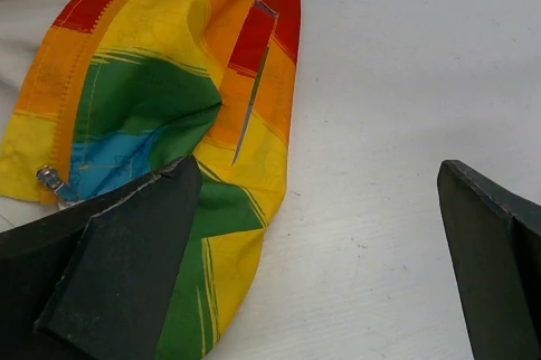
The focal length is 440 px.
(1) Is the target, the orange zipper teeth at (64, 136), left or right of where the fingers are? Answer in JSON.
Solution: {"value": "left"}
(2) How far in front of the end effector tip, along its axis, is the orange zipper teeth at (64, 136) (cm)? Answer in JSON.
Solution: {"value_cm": 6.7}
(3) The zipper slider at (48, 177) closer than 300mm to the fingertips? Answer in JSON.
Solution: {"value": true}
